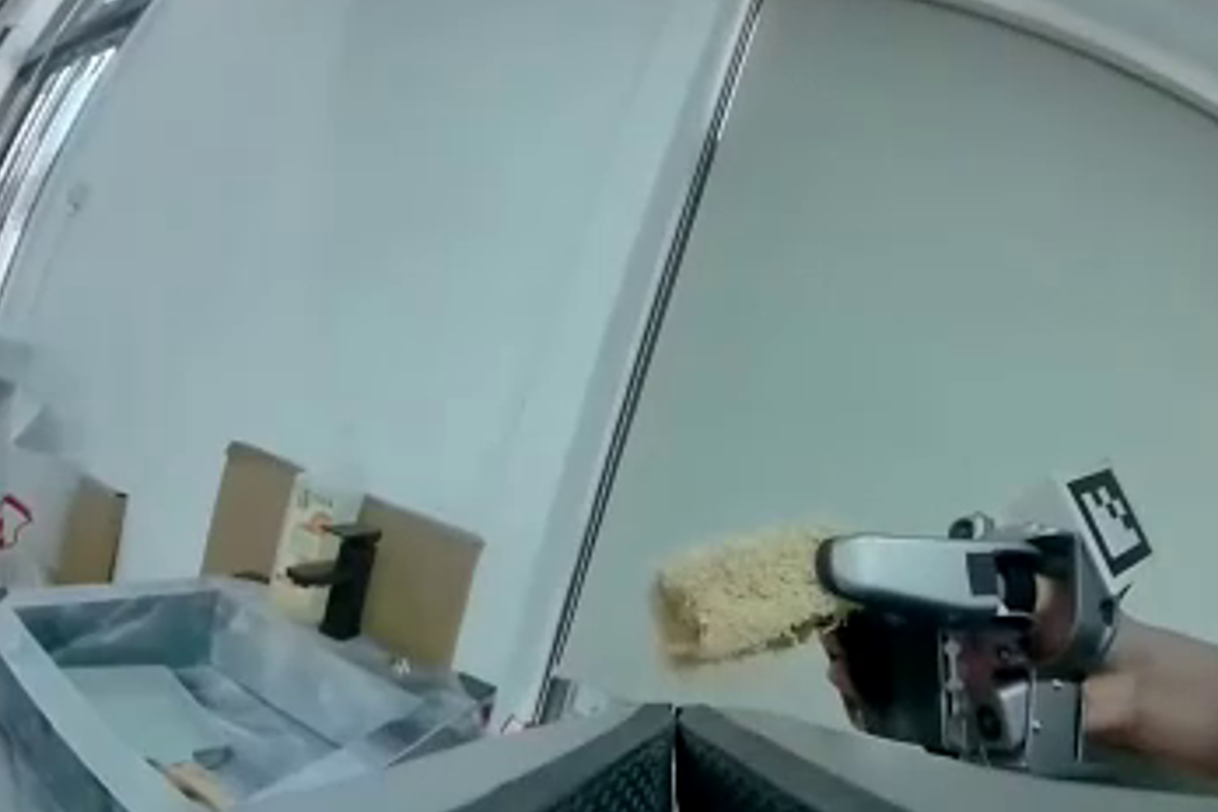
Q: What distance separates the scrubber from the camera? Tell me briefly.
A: Depth: 20.7 cm.
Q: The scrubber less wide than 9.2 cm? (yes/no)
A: Yes
